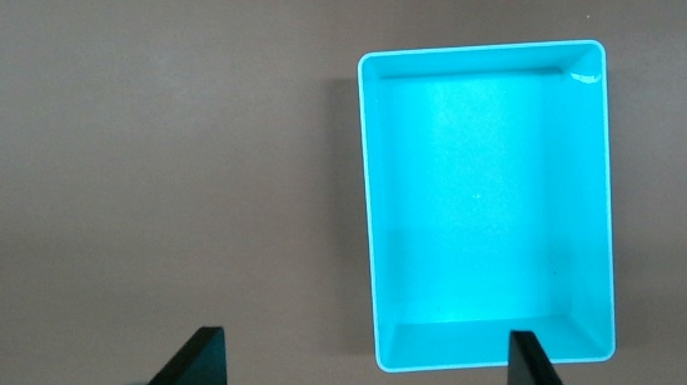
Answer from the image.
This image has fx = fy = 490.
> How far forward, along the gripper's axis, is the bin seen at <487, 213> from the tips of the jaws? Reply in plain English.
Counting only the direction the gripper points, the bin seen at <487, 213> is ahead of the jaw tips by 0.404 metres.
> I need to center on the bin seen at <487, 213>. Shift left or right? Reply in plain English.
To grasp the bin seen at <487, 213>, the jaws have to slide right.
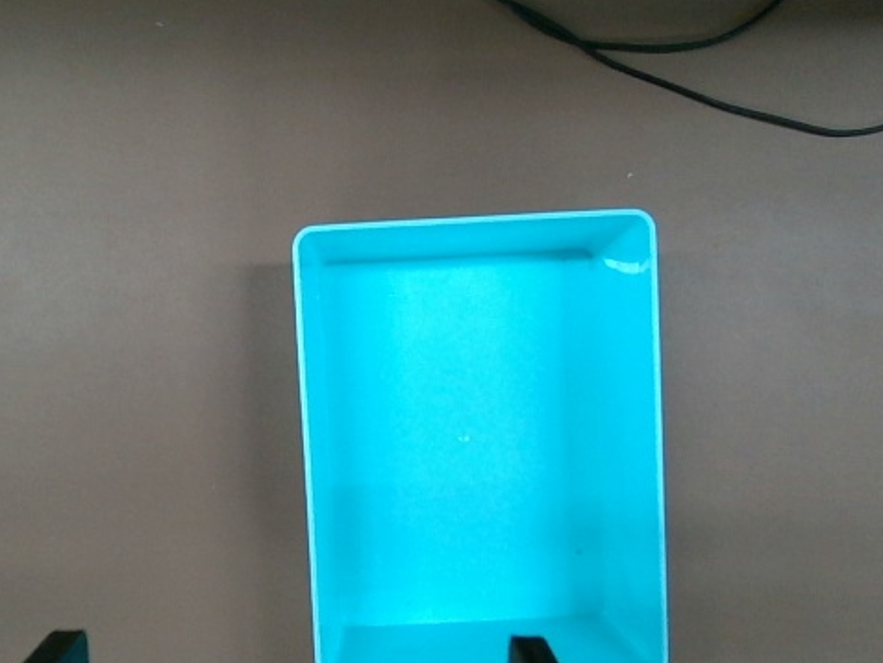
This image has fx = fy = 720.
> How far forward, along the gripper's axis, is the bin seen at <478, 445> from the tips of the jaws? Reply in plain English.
Counting only the direction the gripper points, the bin is ahead of the jaw tips by 0.409 metres.
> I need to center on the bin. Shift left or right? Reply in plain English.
To grasp the bin, the jaws have to slide right.
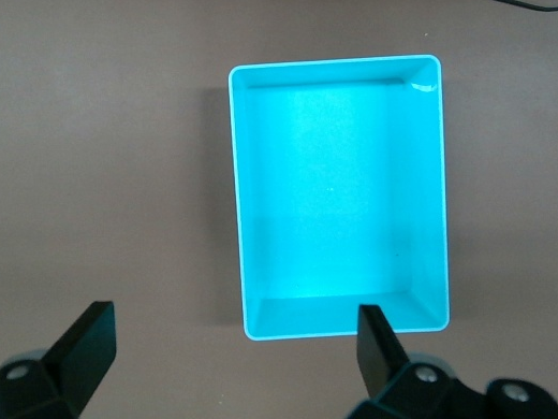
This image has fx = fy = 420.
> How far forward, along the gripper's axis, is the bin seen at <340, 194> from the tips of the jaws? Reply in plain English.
Counting only the direction the gripper points, the bin seen at <340, 194> is ahead of the jaw tips by 0.405 metres.
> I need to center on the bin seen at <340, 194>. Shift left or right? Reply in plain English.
To grasp the bin seen at <340, 194>, the jaws have to slide right.
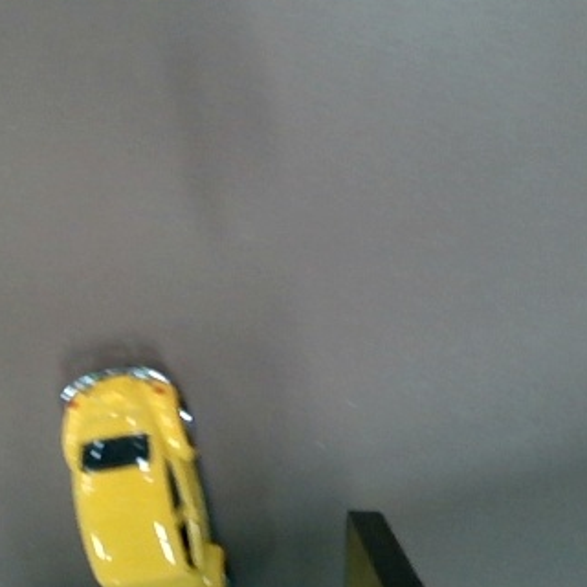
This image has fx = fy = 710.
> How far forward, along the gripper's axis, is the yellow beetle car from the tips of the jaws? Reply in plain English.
Counting only the direction the gripper points, the yellow beetle car is ahead of the jaw tips by 0.079 metres.
